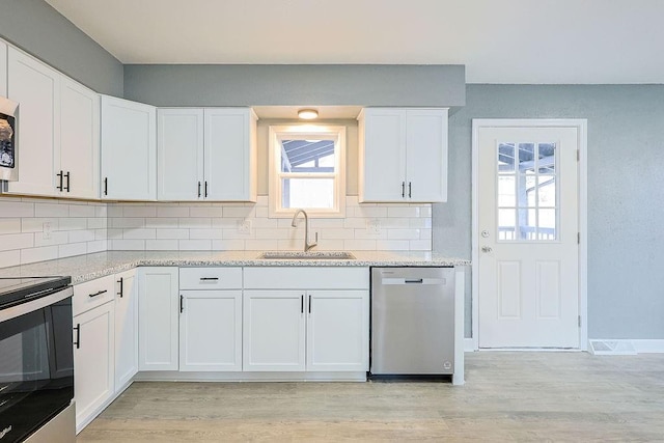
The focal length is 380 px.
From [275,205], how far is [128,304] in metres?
1.39

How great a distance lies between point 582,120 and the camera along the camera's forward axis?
11.3 feet

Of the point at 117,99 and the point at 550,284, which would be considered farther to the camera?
the point at 550,284

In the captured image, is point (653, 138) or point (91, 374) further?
point (653, 138)

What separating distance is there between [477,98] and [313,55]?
1.57 metres

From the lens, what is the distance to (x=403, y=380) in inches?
109

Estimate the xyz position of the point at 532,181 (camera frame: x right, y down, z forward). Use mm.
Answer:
(1805, -364, 3453)

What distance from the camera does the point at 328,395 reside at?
2.55 m

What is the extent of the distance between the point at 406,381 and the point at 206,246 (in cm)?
196

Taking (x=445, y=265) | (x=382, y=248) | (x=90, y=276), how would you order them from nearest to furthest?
(x=90, y=276)
(x=445, y=265)
(x=382, y=248)

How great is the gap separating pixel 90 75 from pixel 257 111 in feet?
3.84

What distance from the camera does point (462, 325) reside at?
272 cm

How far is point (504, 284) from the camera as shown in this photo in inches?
136

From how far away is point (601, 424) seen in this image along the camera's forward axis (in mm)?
2221

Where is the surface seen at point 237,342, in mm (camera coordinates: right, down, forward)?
(-666, 851, 2693)

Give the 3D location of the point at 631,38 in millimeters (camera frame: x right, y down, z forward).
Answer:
(2051, -1251, 2633)

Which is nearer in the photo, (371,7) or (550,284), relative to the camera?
(371,7)

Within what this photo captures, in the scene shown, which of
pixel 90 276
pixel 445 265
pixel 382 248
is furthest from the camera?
pixel 382 248

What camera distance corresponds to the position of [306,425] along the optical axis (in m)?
2.19

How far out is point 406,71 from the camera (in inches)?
118

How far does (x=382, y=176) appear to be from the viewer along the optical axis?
304 cm

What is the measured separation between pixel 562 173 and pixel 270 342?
115 inches

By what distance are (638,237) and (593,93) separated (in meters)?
1.35
